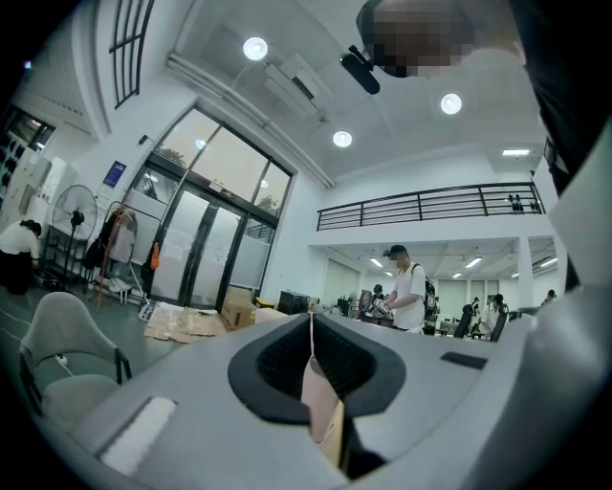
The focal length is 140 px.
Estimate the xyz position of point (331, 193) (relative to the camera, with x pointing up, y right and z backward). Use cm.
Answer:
(166.0, 80.1, -463.1)

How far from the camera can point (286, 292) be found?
3.12m

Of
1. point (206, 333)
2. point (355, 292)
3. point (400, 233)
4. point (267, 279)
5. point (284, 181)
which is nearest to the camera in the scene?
point (206, 333)

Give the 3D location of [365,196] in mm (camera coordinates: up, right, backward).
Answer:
(1287, 1602, -3700)

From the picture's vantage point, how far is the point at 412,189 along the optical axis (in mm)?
2891

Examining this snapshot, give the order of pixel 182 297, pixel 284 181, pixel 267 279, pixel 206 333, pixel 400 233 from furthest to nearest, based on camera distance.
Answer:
1. pixel 284 181
2. pixel 267 279
3. pixel 400 233
4. pixel 182 297
5. pixel 206 333

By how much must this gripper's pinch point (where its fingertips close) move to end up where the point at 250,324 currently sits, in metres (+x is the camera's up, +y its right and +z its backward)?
(-1.429, -1.048, -2.216)

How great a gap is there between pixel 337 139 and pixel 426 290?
3.69 m

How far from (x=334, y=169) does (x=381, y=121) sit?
2119 millimetres

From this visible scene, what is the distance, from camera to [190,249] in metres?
2.31

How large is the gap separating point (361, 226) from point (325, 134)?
9.897 ft

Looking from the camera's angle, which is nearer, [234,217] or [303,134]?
[234,217]

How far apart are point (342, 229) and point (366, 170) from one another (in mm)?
2023

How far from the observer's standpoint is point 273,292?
334.1 cm

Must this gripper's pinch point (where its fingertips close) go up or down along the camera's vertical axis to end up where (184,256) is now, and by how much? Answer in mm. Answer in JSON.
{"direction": "down", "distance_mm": 197}

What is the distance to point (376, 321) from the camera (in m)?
1.17

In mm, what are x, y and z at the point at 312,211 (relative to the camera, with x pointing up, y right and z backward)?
(986, 154, -4432)

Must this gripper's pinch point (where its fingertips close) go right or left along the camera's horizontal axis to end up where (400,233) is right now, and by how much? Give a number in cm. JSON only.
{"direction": "right", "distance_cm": 193.6}

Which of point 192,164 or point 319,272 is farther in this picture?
point 319,272

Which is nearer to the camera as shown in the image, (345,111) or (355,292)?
(345,111)

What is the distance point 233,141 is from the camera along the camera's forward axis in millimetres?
2919

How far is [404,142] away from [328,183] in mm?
2659

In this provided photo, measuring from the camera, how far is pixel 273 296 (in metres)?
3.36

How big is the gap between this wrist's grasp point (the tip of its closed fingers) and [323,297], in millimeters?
4943

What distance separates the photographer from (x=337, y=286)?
5.31 metres

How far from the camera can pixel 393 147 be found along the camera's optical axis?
343.9 cm

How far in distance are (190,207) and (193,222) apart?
1.002 feet
